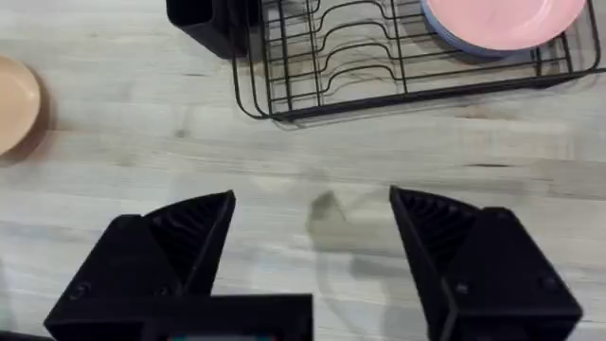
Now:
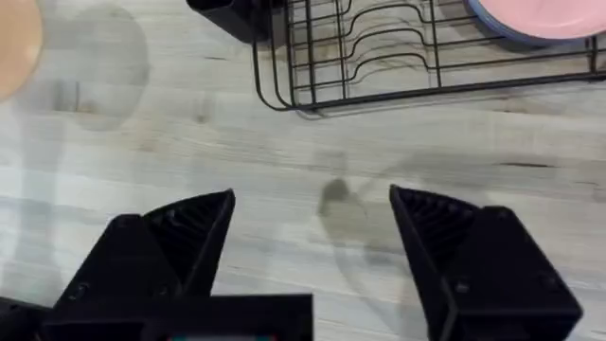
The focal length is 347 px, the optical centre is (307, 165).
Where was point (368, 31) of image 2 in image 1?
[339, 47]
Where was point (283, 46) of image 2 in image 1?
[260, 63]
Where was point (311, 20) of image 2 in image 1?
[286, 38]
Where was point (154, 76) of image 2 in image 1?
[134, 93]
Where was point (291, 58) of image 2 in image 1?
[268, 73]
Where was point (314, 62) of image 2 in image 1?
[290, 76]
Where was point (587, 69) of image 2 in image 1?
[535, 76]
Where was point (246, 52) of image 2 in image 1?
[225, 68]
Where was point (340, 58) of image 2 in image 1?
[314, 72]
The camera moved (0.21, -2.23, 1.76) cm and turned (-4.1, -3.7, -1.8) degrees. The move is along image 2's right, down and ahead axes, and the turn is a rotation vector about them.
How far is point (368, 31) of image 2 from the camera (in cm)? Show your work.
Match in image 1: (339, 47)
Lens distortion: small
With the camera's turn undone = (339, 47) rotated by (4.1, 3.7, 1.8) degrees = (367, 19)
Shift in y = 19 - 31 = -12 px
Pixels from centre = 19 - 165 = -146 px
Depth = (focal length * move down - pixels from centre * move ahead) / shift = (347 * (-2.23) - (-146) * 1.76) / (-12) = (-773.81 - (-256.96)) / (-12) = -516.85 / (-12) = 43.1 cm
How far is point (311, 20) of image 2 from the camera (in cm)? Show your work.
Match in image 1: (286, 38)
Lens distortion: small
With the camera's turn undone = (286, 38) rotated by (4.1, 3.7, 1.8) degrees = (313, 9)
Shift in y = 9 - 20 = -11 px
Pixels from centre = 9 - 165 = -156 px
Depth = (focal length * move down - pixels from centre * move ahead) / shift = (347 * (-2.23) - (-156) * 1.76) / (-11) = (-773.81 - (-274.56)) / (-11) = -499.25 / (-11) = 45.4 cm
